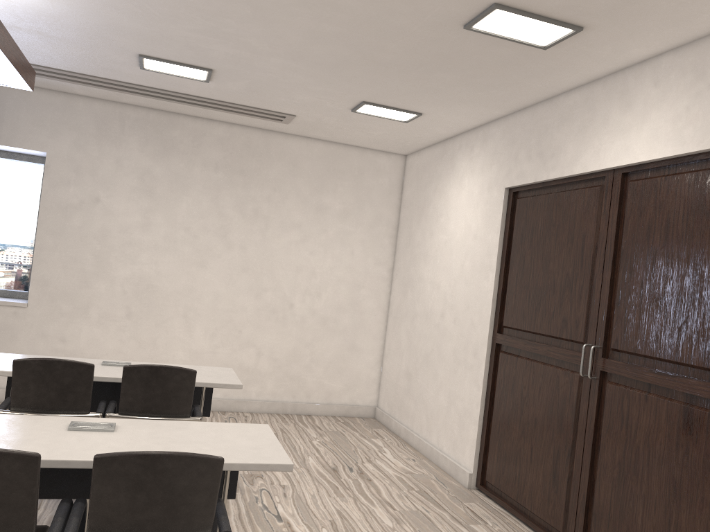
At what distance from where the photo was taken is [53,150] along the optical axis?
5.77 metres

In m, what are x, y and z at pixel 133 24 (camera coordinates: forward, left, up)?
(3.85, 1.39, 1.52)

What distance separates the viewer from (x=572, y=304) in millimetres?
3915

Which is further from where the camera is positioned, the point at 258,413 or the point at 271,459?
the point at 258,413

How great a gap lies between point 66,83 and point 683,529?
563 centimetres

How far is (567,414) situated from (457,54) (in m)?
2.32

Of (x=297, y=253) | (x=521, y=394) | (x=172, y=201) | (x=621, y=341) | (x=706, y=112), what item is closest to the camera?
(x=706, y=112)

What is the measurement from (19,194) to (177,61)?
2674 mm

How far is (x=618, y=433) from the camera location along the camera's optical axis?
3.41 metres

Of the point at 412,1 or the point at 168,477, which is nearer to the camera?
the point at 168,477

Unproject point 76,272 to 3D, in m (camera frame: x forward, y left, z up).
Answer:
(5.85, 2.65, -0.06)

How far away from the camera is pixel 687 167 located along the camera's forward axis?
3197 millimetres

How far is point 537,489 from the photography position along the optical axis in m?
4.03

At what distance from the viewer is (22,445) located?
2.20m

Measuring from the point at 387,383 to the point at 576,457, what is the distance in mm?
3074

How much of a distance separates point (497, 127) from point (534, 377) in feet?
6.73

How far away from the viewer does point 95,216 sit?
5892mm

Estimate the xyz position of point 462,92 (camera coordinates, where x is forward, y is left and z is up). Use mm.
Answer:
(4429, -777, 1253)

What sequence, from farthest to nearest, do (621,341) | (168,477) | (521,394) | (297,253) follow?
(297,253), (521,394), (621,341), (168,477)

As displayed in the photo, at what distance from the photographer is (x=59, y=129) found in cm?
578

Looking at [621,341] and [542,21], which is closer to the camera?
[542,21]

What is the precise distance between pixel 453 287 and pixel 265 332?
2117mm

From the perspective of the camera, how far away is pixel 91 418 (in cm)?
263
